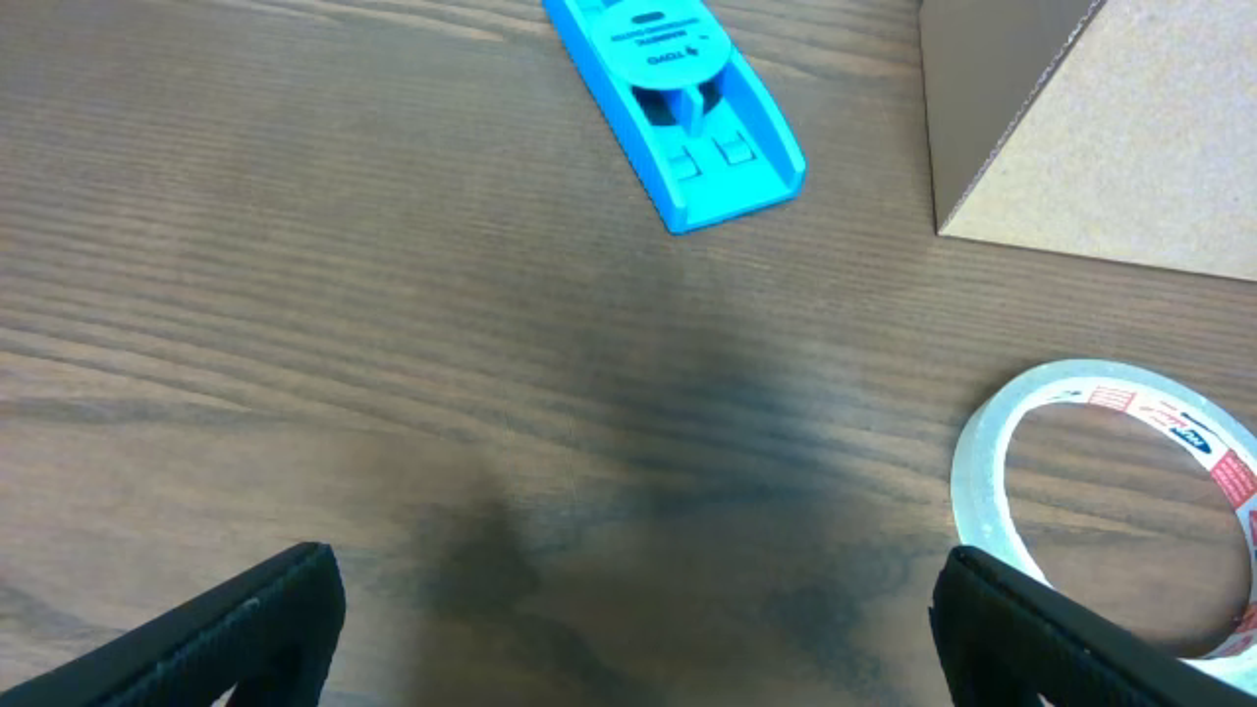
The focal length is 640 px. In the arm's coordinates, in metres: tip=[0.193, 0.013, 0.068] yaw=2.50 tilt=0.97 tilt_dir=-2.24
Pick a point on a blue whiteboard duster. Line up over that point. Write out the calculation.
Blue whiteboard duster: pixel (674, 85)
Spot straight below the gripper: (617, 634)
Gap right in the image: about 0.017 m
Gap up in the image: about 0.176 m
Image right, in the arm's axes = (cos(yaw), sin(yaw)) = (cos(2.50), sin(2.50)) = (-0.801, 0.598)
Image up, in the arm's axes = (-sin(yaw), cos(yaw)) = (-0.598, -0.801)
Move = gap right * image right + gap up * image up = 0.017 * (-0.801, 0.598) + 0.176 * (-0.598, -0.801) = (-0.119, -0.131) m
New position = tip + move = (0.193, 0.013) + (-0.119, -0.131) = (0.074, -0.118) m
Distance to move = sqrt((-0.119)^2 + (-0.131)^2) = 0.177 m
Already lined up (within 0.02 m)? 0.177 >= 0.02, so no
